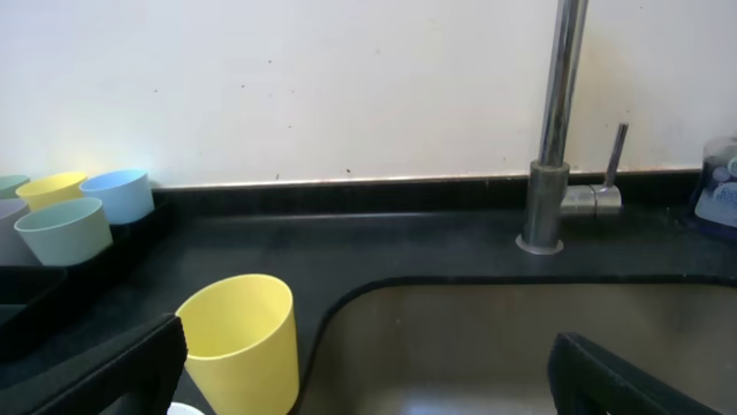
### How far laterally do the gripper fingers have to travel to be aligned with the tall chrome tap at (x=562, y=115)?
Around 17.5 cm to the right.

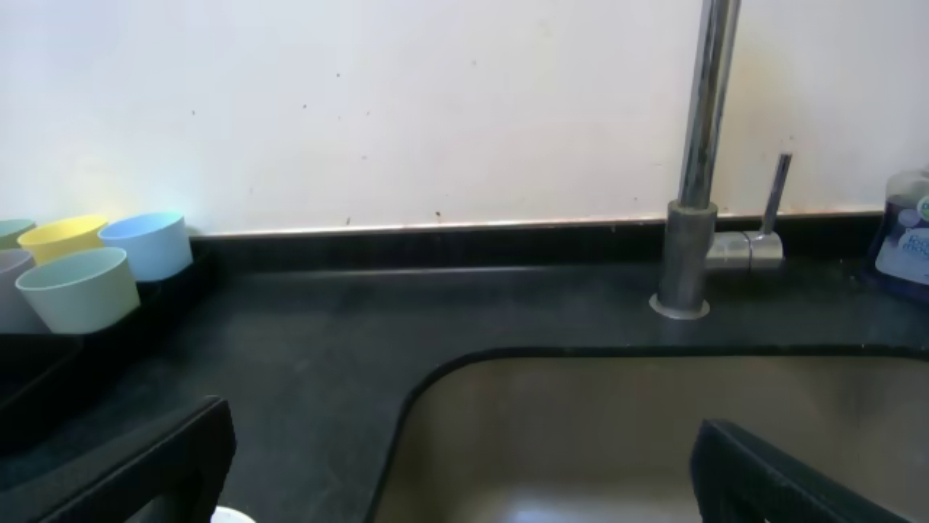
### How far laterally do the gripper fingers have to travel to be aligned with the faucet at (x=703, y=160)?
Around 17.3 cm to the right.

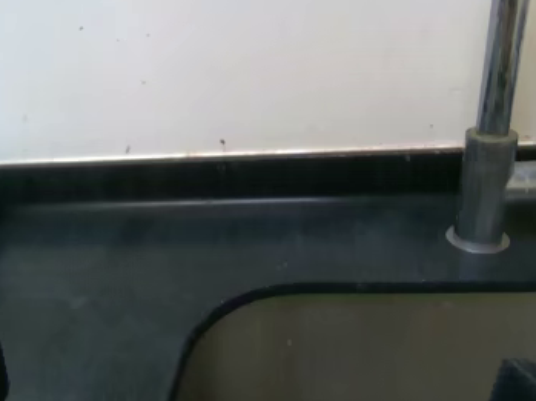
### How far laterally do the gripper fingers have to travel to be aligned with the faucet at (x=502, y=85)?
Around 17.3 cm to the right.

